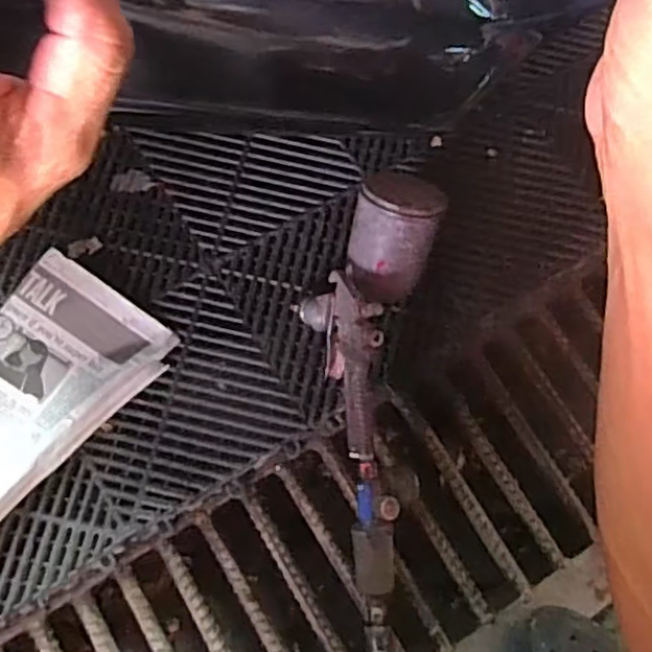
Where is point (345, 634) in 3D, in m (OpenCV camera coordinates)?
(0.022, 0.356, 0.802)

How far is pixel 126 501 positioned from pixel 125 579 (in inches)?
2.99

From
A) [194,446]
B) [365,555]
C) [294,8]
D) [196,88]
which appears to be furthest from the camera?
[196,88]

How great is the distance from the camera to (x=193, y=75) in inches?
30.72

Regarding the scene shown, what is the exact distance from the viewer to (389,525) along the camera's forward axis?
0.616 metres

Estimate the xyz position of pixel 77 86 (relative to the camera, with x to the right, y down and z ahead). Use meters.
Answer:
(-0.073, -0.071, 0.206)

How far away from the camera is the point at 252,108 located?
2.587 ft

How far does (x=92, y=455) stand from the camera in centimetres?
68.0

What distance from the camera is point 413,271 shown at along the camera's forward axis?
652 millimetres

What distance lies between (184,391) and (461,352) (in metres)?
0.289

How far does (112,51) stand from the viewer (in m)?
0.205

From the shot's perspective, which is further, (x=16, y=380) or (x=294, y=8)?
(x=16, y=380)

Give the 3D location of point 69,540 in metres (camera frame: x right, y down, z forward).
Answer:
(-0.243, 0.203, 0.658)

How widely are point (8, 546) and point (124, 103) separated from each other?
473 mm

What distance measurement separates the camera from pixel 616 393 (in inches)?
10.45

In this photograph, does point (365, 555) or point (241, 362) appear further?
point (241, 362)

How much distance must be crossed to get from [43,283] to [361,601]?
442 mm

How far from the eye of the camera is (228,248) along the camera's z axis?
2.445ft

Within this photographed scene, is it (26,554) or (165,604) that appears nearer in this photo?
(26,554)

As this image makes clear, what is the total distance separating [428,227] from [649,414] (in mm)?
401

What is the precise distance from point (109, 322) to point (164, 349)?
0.063 m

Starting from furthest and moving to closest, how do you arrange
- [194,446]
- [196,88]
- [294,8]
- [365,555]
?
[196,88]
[194,446]
[365,555]
[294,8]

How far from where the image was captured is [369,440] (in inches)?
24.67
